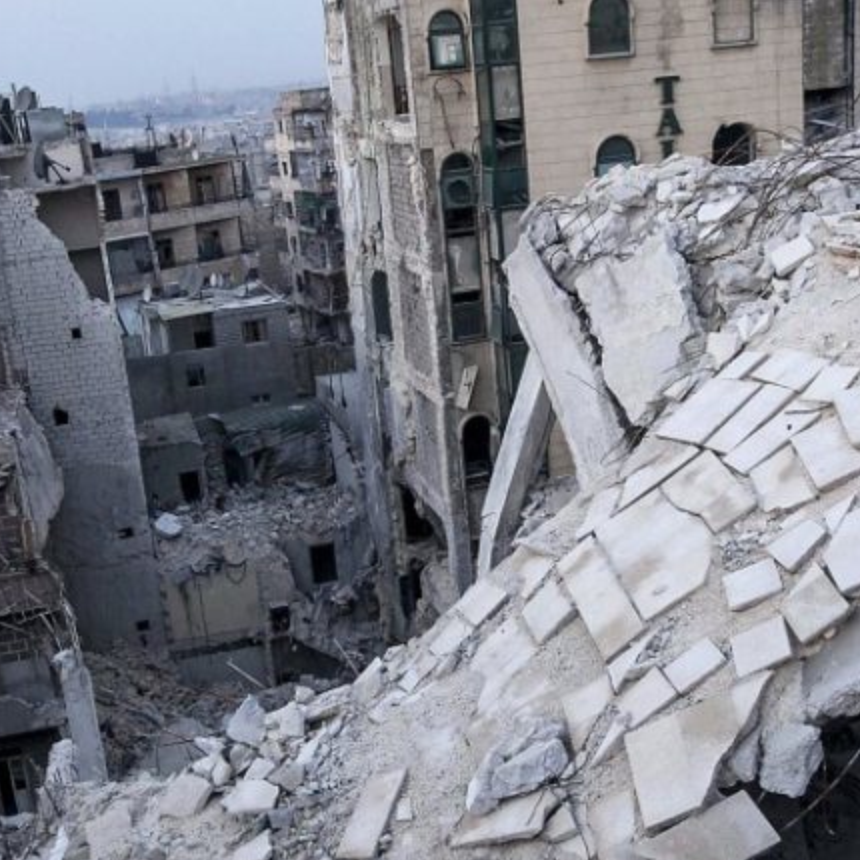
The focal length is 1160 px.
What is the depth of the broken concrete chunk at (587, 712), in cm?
570.3
